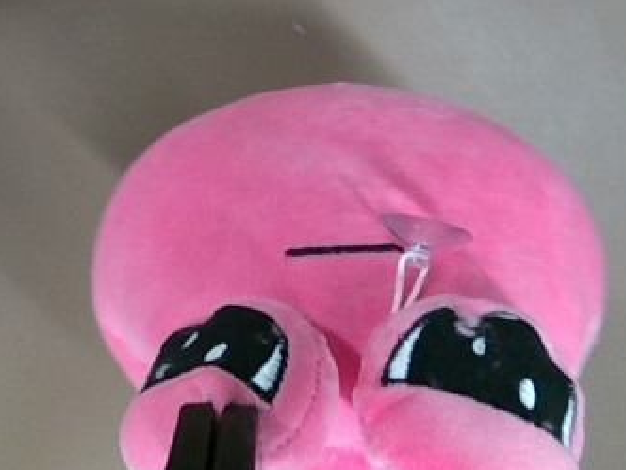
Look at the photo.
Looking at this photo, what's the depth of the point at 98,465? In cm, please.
62.3 centimeters.

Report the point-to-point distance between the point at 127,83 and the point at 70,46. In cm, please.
4.9 centimeters.

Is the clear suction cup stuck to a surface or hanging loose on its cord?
It looks loose, resting against the plush on its white cord.

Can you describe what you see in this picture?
A pink plush toy with big black-and-white eyes, a stitched black line and a small clear suction cup on a white cord lies on a plain beige-grey surface, with dark gripper fingers at the bottom edge.

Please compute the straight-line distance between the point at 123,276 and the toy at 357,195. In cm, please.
7.4 centimeters.

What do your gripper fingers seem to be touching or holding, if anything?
The dark fingers are in front of one of the pink plush's eyes, but I can't tell whether they are touching it.

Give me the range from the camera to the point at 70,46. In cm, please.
51.1 centimeters.

